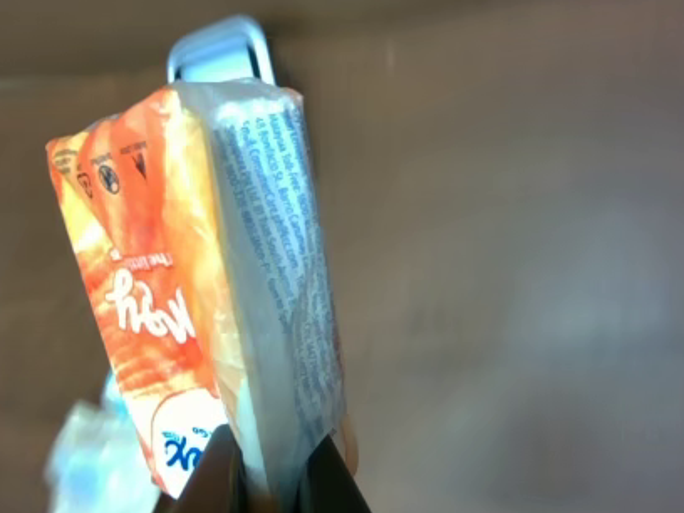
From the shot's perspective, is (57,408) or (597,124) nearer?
(597,124)

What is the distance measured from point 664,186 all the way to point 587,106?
0.076 meters

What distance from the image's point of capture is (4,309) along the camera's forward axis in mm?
542

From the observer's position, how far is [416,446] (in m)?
0.382

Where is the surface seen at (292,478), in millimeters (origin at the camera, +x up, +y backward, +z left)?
(-34, -82, 8)

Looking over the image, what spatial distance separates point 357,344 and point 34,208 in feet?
1.297

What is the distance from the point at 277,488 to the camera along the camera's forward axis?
79mm

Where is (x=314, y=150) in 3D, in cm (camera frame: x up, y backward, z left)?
(9.1, -46.4, 2.5)

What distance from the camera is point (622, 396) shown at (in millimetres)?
351

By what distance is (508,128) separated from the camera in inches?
16.34

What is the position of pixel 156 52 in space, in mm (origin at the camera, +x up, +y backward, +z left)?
(210, -542, 191)

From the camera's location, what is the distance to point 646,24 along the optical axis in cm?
40.1

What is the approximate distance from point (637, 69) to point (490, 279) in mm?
177

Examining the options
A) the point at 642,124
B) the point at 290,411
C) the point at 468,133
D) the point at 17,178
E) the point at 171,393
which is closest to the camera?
the point at 290,411

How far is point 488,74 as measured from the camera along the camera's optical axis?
0.430m

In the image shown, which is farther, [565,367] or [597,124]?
[597,124]

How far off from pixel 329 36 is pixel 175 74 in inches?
5.81

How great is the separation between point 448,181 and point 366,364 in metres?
0.150

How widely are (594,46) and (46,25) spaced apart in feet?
1.650

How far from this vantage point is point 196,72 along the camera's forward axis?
414 mm

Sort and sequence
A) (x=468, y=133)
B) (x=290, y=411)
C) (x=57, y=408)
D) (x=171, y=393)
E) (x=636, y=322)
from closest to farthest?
(x=290, y=411)
(x=171, y=393)
(x=636, y=322)
(x=468, y=133)
(x=57, y=408)

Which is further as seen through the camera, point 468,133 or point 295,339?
point 468,133

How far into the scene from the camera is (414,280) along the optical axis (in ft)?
1.347
